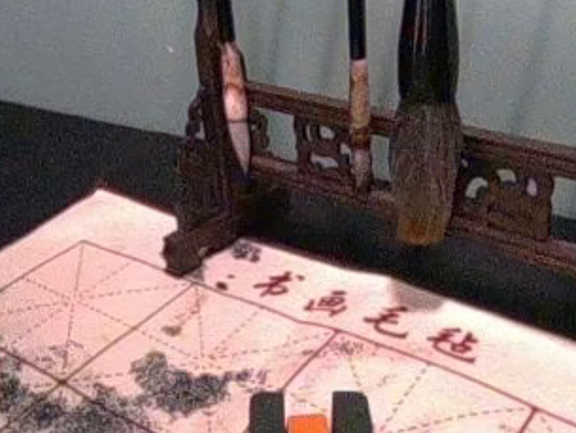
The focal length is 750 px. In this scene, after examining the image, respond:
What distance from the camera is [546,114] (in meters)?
0.440

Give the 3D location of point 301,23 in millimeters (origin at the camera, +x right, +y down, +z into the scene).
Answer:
(9, -134, 512)

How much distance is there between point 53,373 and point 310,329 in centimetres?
13.1

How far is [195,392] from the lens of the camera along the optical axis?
1.170 feet

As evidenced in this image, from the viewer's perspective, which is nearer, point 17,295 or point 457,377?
point 457,377

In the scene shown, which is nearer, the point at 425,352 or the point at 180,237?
the point at 425,352

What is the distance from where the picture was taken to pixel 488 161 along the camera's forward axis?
1.086 feet

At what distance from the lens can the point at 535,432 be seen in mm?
313

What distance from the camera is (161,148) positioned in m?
0.605

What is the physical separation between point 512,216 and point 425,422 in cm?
9.9

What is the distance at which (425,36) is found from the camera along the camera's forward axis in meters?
0.299

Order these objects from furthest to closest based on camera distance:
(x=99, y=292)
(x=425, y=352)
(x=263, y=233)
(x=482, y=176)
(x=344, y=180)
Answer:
(x=263, y=233) → (x=99, y=292) → (x=344, y=180) → (x=425, y=352) → (x=482, y=176)

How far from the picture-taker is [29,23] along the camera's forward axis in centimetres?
68.5

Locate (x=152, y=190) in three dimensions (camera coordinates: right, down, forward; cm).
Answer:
(-10.0, -2.0, 54.2)

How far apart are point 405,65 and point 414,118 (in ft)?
0.075

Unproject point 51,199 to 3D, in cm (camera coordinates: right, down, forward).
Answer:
(-17.5, -1.3, 54.6)

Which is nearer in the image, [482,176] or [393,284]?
[482,176]

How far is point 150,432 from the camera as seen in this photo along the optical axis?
33.6cm

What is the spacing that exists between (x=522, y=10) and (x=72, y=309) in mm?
308

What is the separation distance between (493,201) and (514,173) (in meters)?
0.019

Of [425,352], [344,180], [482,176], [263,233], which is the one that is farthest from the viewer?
[263,233]

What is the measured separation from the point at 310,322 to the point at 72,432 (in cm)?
12.8

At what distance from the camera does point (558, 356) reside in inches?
13.80
